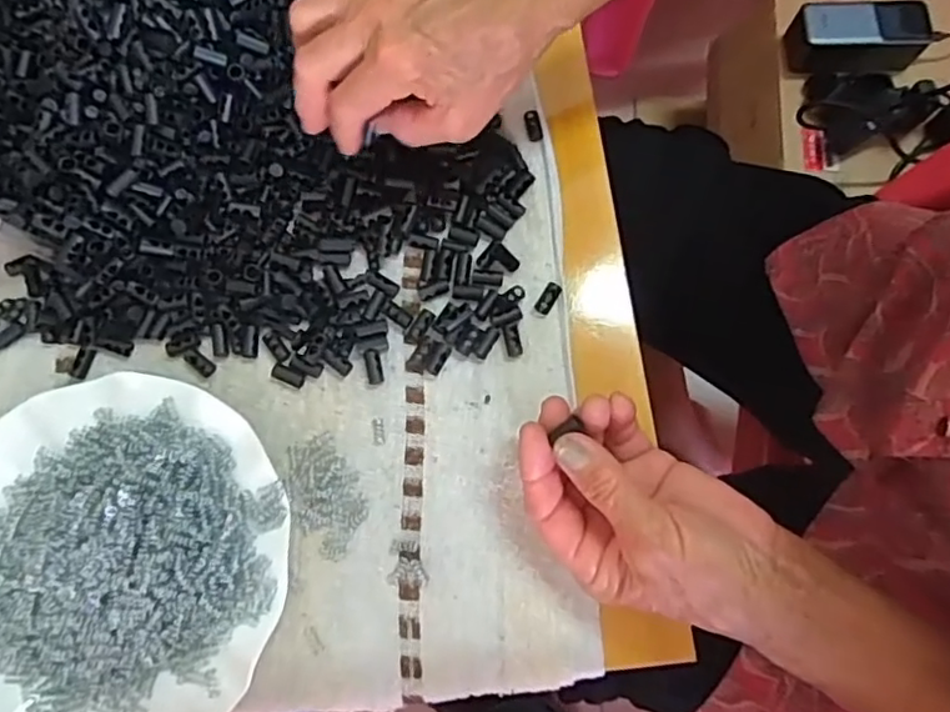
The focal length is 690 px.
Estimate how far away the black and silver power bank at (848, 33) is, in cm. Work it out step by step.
Edge pixels: (782, 40), (934, 34)
Actual size ~ 16.4 cm
Size in the image = sqrt((934 - 782)**2 + (40 - 34)**2) = 152 px
Depth = focal length * actual size / size in the image = 690 * 16.4 / 152 = 74.4 cm
